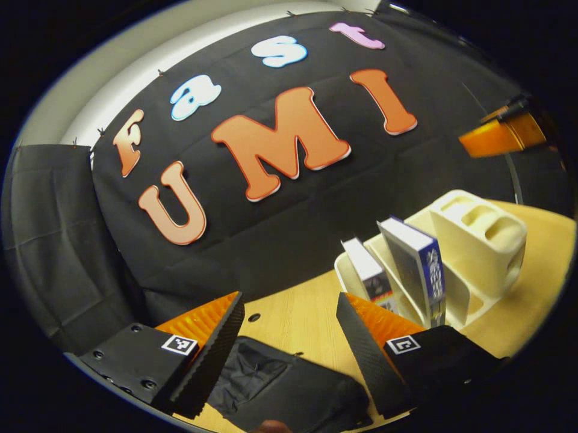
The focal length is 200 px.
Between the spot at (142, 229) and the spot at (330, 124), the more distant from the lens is the spot at (142, 229).
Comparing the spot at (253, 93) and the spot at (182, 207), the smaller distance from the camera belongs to the spot at (253, 93).
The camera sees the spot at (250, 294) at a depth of 37.7 centimeters.
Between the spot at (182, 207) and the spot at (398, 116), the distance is 46.0 centimeters.
